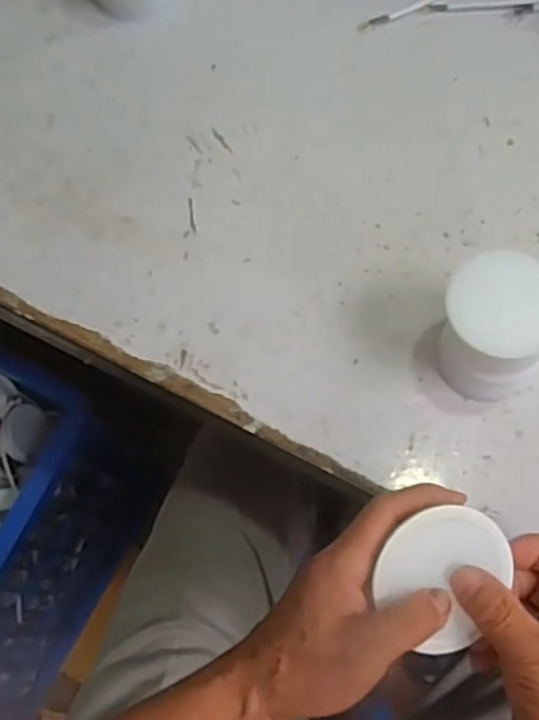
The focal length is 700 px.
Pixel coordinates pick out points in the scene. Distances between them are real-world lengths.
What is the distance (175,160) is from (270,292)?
11.7cm

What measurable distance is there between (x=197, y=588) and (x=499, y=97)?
0.403m

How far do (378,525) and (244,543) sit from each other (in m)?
0.229

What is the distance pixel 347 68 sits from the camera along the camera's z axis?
505 millimetres

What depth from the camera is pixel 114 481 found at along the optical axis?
97.1cm

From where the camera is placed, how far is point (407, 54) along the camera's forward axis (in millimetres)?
506

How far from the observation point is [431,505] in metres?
0.330

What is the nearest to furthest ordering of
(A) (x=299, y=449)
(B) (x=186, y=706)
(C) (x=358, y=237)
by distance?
(B) (x=186, y=706), (A) (x=299, y=449), (C) (x=358, y=237)

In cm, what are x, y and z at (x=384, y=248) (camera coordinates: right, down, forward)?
(7.5, -6.9, 45.3)

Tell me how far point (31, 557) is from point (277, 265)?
1.893 ft

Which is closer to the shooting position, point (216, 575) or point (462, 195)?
point (462, 195)

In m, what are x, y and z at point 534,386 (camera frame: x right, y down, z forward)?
(0.161, 0.018, 0.413)

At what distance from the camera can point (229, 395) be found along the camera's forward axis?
42.5 cm

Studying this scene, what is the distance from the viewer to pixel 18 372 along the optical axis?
86.0 cm

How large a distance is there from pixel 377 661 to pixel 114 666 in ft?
0.806

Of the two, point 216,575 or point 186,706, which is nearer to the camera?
point 186,706

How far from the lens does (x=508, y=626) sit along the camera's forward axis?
0.995ft

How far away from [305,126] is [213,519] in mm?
290

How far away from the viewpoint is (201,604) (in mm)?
500

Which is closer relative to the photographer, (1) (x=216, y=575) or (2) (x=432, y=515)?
(2) (x=432, y=515)

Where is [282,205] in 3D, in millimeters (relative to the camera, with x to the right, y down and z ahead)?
(10, -98, 470)

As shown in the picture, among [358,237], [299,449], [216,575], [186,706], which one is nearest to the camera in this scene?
[186,706]

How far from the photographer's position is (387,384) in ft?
1.382
